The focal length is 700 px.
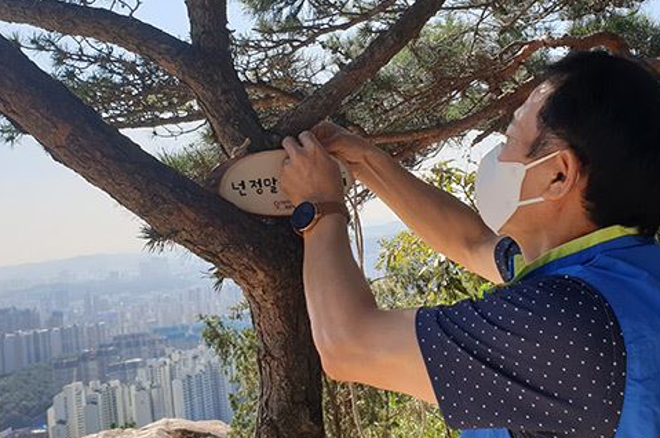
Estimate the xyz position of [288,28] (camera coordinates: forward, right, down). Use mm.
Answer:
(2907, -172, -788)

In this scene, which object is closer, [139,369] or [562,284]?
[562,284]

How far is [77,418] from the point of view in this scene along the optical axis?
46.0 ft

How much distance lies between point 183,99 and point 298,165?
163 cm

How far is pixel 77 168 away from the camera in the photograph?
1.25m

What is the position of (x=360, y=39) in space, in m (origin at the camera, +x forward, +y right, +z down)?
(3.22, 0.14, -0.82)

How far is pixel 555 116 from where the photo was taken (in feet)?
2.83

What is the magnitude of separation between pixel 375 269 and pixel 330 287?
2554 millimetres

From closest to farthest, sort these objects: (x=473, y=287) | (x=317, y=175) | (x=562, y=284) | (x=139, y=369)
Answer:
(x=562, y=284)
(x=317, y=175)
(x=473, y=287)
(x=139, y=369)

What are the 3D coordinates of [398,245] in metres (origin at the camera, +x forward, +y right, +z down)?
(3.42, 0.34, 0.13)

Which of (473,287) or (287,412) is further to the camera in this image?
(473,287)

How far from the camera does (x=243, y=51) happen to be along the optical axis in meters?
2.81

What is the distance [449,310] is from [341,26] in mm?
2334

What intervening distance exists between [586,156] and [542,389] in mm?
279

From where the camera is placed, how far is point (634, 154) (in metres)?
0.80

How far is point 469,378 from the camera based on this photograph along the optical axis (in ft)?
2.52

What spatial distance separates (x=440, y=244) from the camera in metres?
1.41

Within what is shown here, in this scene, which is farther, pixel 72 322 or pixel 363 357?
pixel 72 322

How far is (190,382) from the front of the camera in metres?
11.0

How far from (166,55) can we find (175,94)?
1135 mm

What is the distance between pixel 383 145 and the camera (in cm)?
300

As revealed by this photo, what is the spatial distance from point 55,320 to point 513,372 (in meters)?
24.5

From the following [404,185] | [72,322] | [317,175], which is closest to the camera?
[317,175]
